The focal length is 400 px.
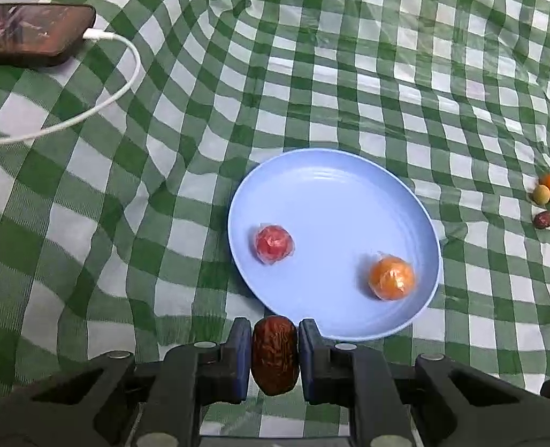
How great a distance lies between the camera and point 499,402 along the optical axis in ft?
0.237

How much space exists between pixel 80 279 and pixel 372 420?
0.664 ft

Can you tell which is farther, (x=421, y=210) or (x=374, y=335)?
(x=421, y=210)

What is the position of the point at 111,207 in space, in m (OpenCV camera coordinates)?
(-0.111, -0.011, 0.254)

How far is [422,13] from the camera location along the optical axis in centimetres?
52.0

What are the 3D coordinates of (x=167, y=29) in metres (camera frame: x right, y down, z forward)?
(-0.111, -0.201, 0.369)

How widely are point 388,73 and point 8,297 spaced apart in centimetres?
54.7

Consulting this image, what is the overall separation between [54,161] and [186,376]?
197mm

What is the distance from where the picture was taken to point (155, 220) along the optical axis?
0.318 m

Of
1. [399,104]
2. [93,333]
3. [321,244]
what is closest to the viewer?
[93,333]

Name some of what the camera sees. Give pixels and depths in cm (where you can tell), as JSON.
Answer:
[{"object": "white cable", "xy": [85, 115]}, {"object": "wrapped orange fruit", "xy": [391, 278], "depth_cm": 32.3}, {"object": "dark red date", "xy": [276, 355], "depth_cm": 12.7}, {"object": "light blue plate", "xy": [331, 195], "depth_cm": 39.1}, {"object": "phone", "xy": [2, 35], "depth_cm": 21.8}, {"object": "wrapped red fruit", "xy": [274, 244], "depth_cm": 32.5}]

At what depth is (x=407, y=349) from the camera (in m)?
0.318

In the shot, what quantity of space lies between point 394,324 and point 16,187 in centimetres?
29.2

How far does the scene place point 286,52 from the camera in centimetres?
52.1

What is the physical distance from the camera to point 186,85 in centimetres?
39.2

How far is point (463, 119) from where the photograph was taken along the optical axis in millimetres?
508

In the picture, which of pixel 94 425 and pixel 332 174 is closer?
pixel 94 425

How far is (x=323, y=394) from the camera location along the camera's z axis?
3.77 inches
